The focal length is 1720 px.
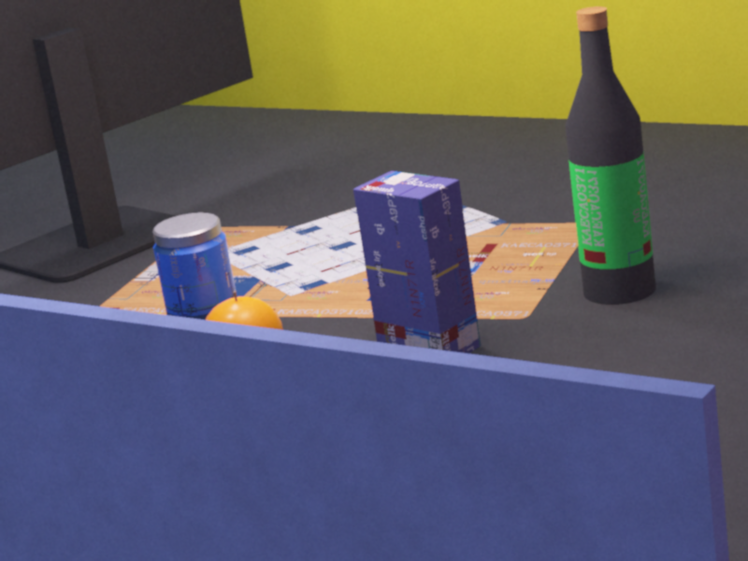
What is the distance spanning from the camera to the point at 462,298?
1691 millimetres

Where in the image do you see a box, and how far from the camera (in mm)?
[418,262], 1658 mm

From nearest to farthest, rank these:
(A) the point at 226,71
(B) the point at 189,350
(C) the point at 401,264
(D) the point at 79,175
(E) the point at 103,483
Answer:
(B) the point at 189,350, (E) the point at 103,483, (C) the point at 401,264, (D) the point at 79,175, (A) the point at 226,71

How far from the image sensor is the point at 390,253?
5.513 ft

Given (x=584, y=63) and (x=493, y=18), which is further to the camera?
(x=493, y=18)

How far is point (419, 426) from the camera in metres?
1.225

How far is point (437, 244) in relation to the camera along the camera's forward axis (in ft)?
5.417

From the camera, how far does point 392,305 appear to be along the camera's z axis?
1.705 metres

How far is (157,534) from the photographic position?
4.704 ft

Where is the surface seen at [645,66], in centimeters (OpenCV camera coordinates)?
(36.9, -29.0, 233.5)

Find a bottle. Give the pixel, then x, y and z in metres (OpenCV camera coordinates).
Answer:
(608, 176), at (0.235, -0.105, 1.725)

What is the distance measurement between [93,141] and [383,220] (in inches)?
23.81

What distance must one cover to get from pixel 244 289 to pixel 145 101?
37.5 centimetres

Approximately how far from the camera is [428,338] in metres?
1.687

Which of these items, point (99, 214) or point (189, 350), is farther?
point (99, 214)

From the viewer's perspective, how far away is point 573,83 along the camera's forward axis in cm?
240.8

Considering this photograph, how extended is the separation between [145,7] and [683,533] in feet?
4.218

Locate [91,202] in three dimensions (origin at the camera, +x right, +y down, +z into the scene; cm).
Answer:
(-35.5, -9.8, 215.4)

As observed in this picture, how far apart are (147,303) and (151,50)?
40.3 centimetres
